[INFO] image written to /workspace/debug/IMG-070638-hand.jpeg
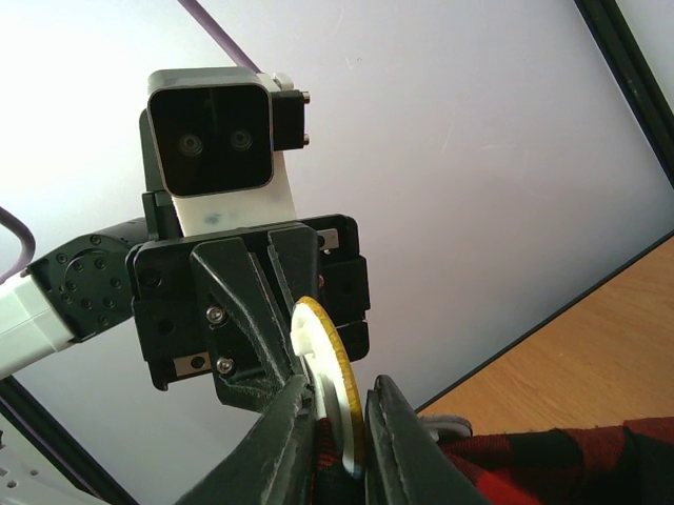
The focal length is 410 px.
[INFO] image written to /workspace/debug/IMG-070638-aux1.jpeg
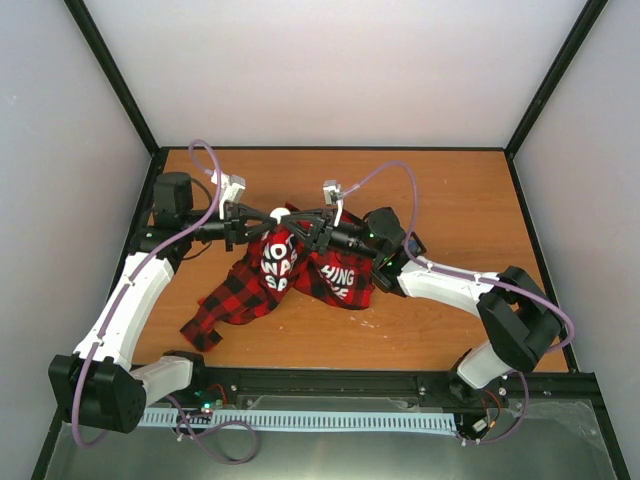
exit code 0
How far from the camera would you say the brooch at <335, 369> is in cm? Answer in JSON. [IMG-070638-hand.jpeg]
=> {"result_cm": 8.3}
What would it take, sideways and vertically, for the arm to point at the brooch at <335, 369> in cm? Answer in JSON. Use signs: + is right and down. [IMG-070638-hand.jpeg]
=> {"right_cm": -0.2, "down_cm": -1.4}
